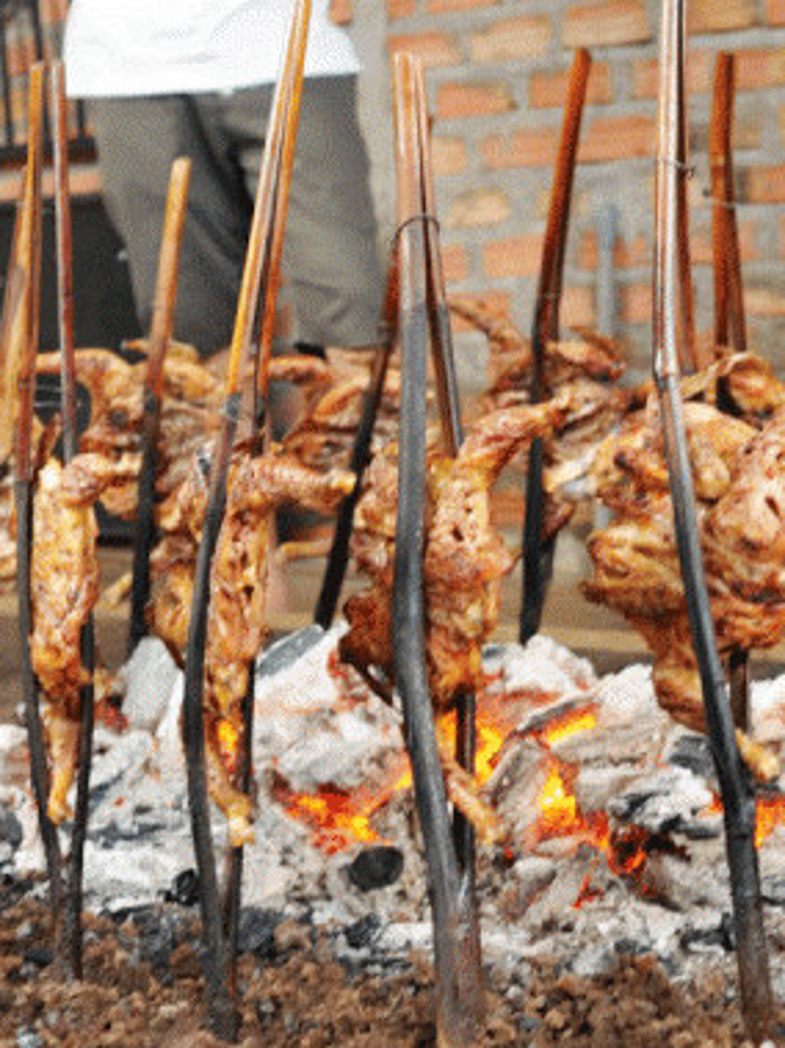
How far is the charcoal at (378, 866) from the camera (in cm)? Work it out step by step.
Endpoints: (344, 869), (403, 868)
Physical span ≈ 8.4 cm
Span in pixels = √((403 - 344)² + (869 - 868)²) = 59 px
Focal length ≈ 1530 px
Distance from the camera = focal length × physical span / span in pixels = 1530 × 8.4 / 59 = 217.8 cm
